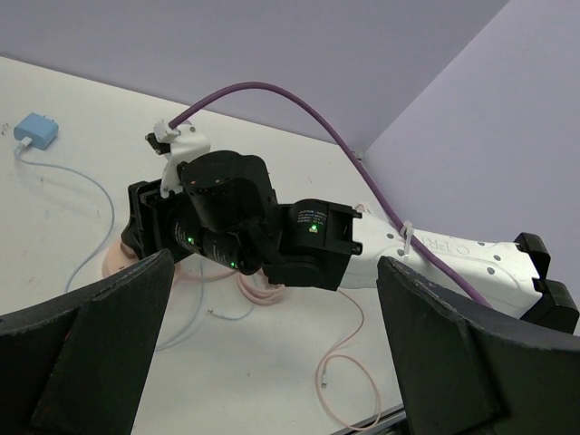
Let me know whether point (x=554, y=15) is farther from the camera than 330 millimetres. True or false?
true

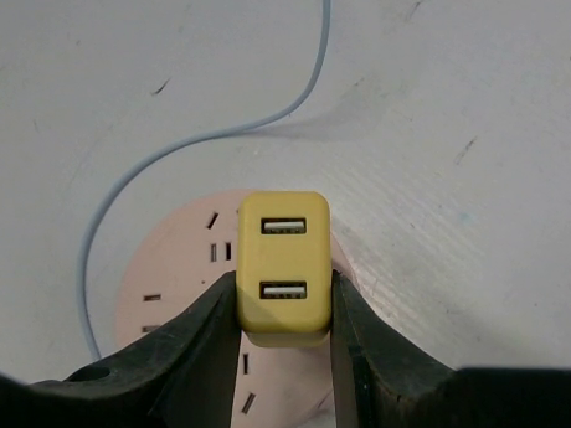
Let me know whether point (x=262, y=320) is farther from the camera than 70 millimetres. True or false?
true

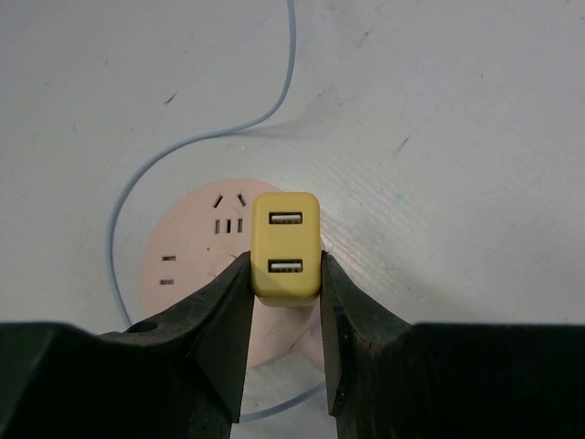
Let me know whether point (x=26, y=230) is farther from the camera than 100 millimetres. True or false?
true

